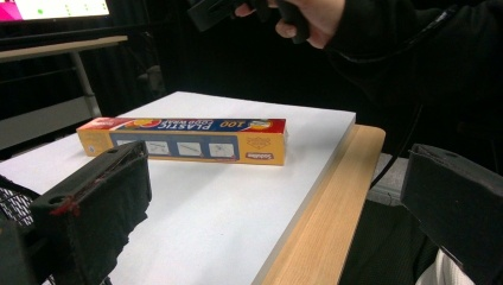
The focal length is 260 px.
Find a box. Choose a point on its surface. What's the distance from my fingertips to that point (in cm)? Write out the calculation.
Where the fingertips would meet: at (274, 147), depth ≈ 11.2 cm
Box: at (235, 140), depth ≈ 37.2 cm
Forward = object depth - fingertip depth = 37.2 - 11.2 = 26.0 cm
Right of the fingertips ≈ -3.3 cm
Down from the fingertips ≈ -0.5 cm
Distance = √(forward² + right² + down²) = √(26.0² + (-3.3)² + (-0.5)²) = 26.2 cm
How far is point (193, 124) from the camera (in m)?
0.401
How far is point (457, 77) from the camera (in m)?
0.293
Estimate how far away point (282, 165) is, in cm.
37.7
